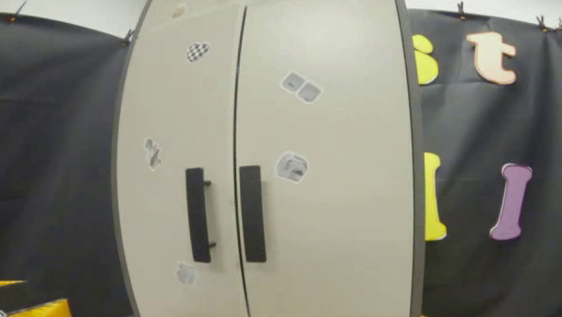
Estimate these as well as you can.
The point at (556, 262) — depth? No need to be exact.
26 inches.
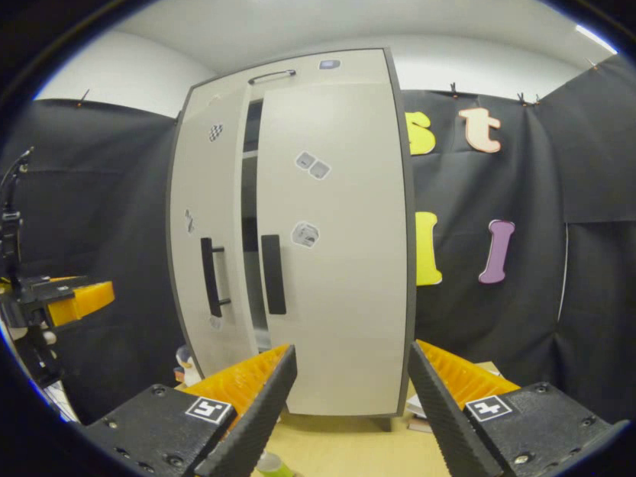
The point at (429, 281) — depth? No need to be exact.
35 inches.
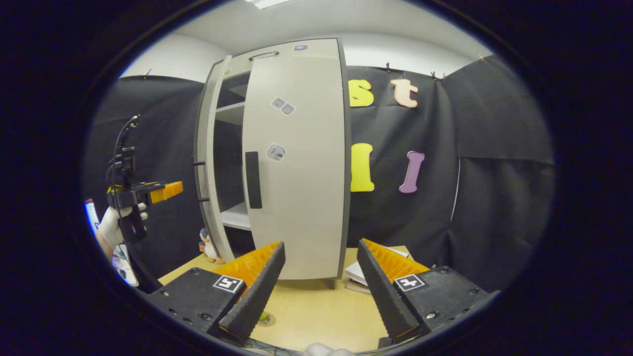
The point at (384, 91) — depth? No need to be exact.
31 inches.
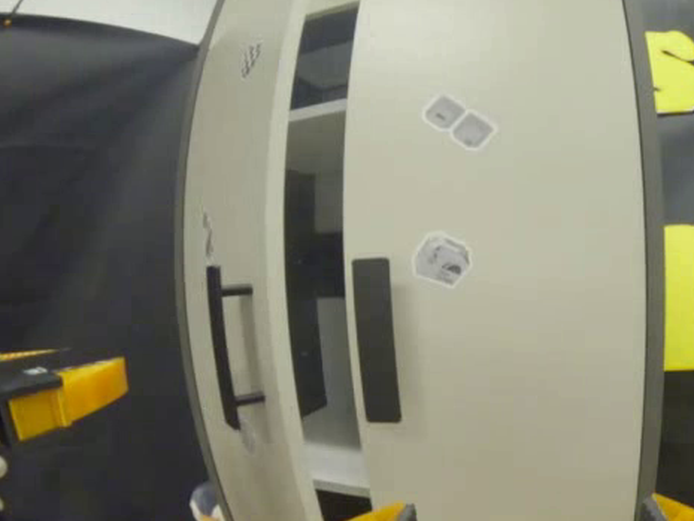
The point at (521, 397) — depth? No need to be exact.
14 inches.
